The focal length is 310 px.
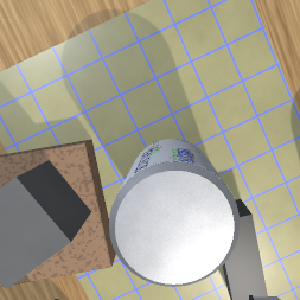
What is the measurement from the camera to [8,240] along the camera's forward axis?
210 millimetres

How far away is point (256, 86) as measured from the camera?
26.0 cm

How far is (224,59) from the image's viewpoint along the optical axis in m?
0.258

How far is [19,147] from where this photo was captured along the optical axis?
0.282 m

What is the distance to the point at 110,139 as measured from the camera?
27.6cm

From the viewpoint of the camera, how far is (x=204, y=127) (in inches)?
10.59

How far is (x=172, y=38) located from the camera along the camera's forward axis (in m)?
0.259

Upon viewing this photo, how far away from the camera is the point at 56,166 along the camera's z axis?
257mm
